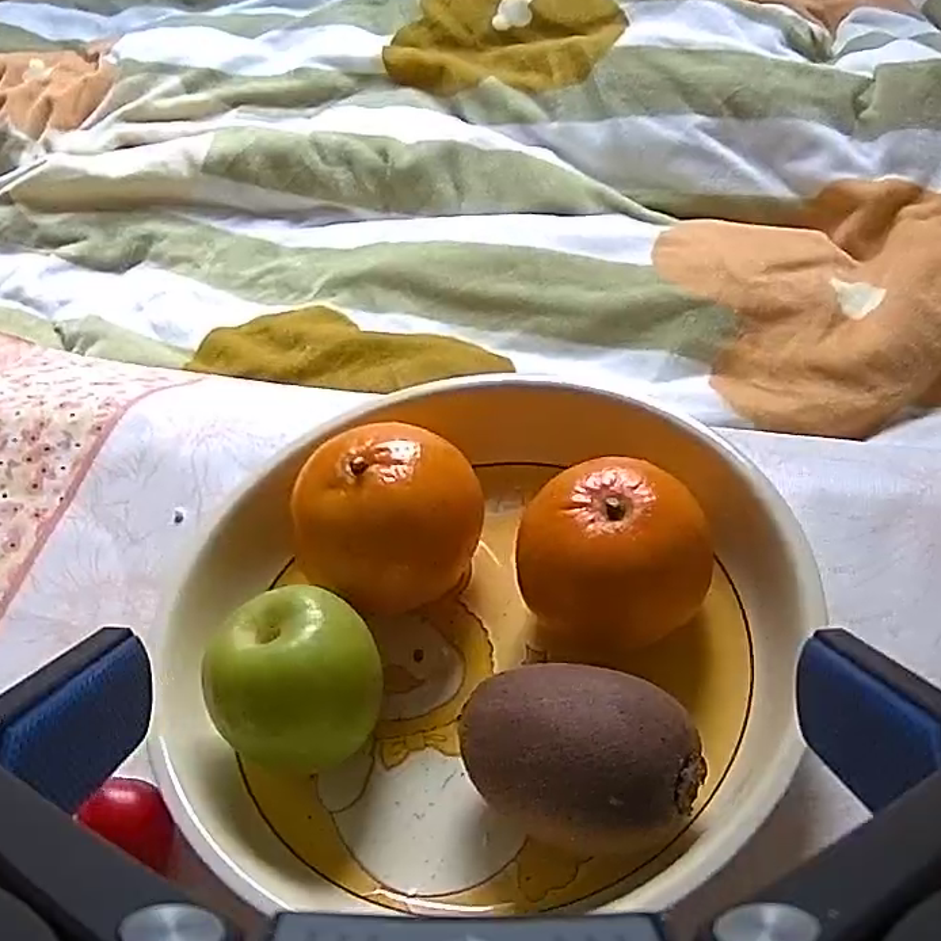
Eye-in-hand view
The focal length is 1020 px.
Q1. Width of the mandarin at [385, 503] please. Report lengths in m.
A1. 0.06m

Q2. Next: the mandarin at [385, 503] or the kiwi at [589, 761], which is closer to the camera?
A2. the kiwi

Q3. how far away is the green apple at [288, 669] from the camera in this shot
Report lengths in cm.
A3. 26cm

